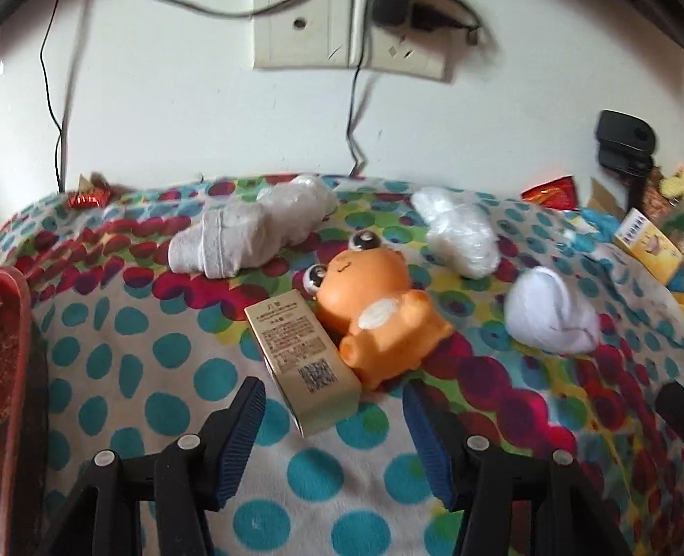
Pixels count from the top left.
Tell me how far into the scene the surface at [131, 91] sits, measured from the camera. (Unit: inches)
It's roughly 8.4 in from the lens.

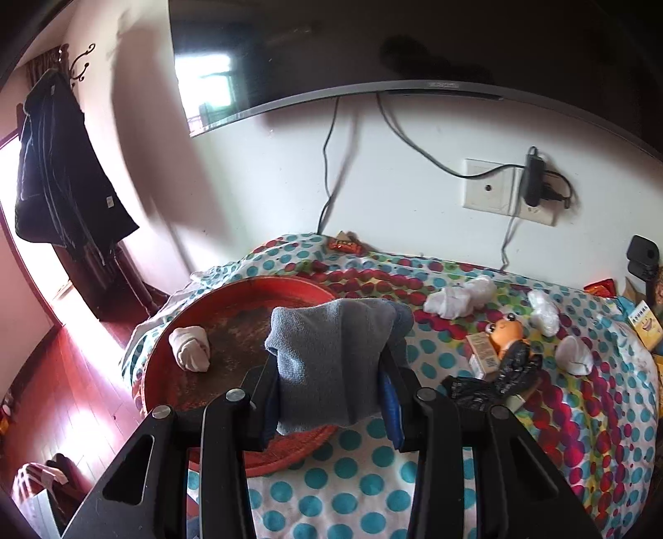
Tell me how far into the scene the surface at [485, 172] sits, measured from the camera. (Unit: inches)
It's roughly 12.7 in from the lens.

